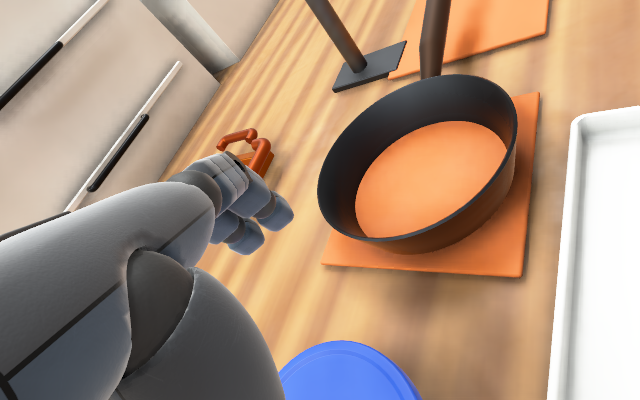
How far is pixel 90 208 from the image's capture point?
0.252ft

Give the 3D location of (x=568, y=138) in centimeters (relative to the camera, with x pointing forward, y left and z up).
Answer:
(25.5, -16.4, 4.1)

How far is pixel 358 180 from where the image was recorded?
340 millimetres

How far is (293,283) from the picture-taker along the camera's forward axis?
325 millimetres

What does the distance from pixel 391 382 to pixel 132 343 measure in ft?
0.462

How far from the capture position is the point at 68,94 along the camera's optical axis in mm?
561

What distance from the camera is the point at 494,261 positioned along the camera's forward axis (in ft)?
0.752

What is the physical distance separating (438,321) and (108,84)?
0.603 meters

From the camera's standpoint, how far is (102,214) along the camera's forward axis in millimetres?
73

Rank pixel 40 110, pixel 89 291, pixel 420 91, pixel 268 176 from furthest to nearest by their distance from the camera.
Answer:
1. pixel 40 110
2. pixel 268 176
3. pixel 420 91
4. pixel 89 291

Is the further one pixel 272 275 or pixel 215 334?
pixel 272 275

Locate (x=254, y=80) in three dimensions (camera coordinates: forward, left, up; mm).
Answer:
(668, 113, 207)

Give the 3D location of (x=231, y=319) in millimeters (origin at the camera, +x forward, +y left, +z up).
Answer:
(73, 17, -23)

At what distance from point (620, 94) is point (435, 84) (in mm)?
120

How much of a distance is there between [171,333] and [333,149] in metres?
0.274

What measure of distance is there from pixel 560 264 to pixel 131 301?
0.199m

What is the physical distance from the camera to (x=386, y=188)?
0.318m

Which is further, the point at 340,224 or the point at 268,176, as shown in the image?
the point at 268,176

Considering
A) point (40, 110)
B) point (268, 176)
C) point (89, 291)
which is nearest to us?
point (89, 291)

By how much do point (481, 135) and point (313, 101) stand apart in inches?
10.00

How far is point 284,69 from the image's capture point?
0.617m

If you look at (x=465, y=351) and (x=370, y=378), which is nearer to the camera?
(x=370, y=378)

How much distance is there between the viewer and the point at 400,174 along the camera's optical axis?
1.042 feet
